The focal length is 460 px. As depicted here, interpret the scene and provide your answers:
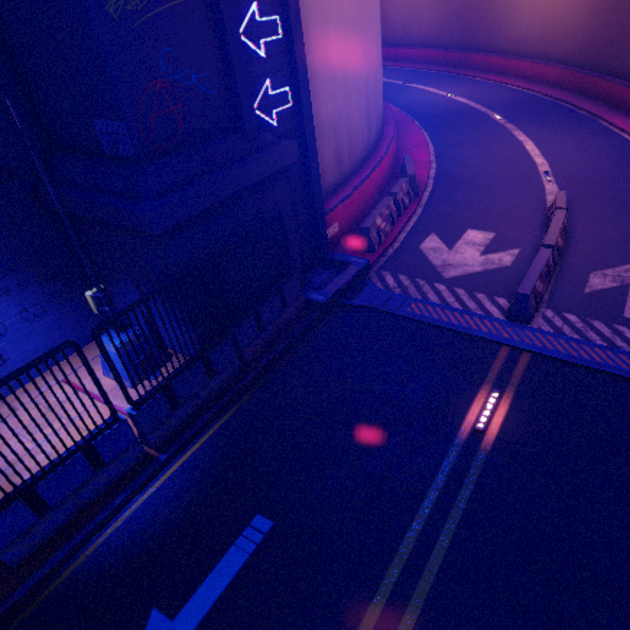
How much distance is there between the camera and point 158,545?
25.5 ft

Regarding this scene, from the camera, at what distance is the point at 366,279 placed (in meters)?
13.4

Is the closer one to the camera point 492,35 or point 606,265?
point 606,265

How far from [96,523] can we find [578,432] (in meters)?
8.72

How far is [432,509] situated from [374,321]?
5406 millimetres

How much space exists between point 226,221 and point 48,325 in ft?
16.2

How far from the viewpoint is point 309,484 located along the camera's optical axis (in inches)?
325

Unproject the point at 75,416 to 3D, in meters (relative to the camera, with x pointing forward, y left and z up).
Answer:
(10.26, 4.96, -2.16)

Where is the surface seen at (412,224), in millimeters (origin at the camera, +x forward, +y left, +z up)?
(16279, -3553, 3202)

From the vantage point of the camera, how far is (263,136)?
11.0m

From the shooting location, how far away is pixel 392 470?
8.23m

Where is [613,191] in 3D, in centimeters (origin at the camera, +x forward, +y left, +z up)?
(1662, -1140, 470)

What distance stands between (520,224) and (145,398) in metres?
12.9

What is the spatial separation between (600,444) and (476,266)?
6.73 meters

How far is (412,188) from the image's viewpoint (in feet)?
58.5

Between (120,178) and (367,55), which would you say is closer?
(120,178)

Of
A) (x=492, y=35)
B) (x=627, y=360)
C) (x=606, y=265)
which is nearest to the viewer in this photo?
(x=627, y=360)

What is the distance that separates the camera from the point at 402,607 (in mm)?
6382

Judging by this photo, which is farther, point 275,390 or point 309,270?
point 309,270

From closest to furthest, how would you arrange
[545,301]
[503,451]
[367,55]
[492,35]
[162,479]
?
1. [503,451]
2. [162,479]
3. [545,301]
4. [367,55]
5. [492,35]

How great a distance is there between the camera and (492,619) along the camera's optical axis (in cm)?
606

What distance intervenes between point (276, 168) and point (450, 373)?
6.16 meters

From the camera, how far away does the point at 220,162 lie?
10.0 metres
